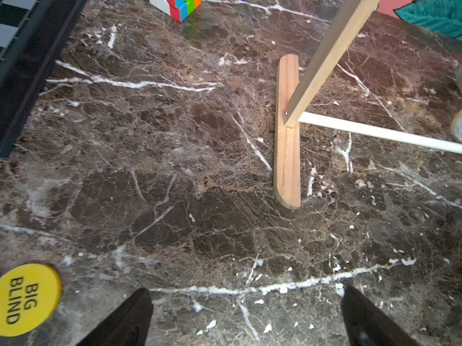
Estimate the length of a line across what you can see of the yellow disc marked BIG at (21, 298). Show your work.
True size: about 5.0 cm
Opposite edges: (0, 277), (44, 321)
Size in the image = sqrt((44 - 0)^2 + (321 - 277)^2) = 62 px
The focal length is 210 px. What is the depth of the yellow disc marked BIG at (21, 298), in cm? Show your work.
Distance = focal length * true size / size in the image = 210 * 5.0 / 62 = 16.9 cm
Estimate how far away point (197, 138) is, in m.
0.25
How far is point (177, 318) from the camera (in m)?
0.19
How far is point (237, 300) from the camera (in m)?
0.20
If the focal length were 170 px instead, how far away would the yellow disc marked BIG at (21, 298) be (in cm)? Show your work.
Distance = focal length * true size / size in the image = 170 * 5.0 / 62 = 13.7 cm
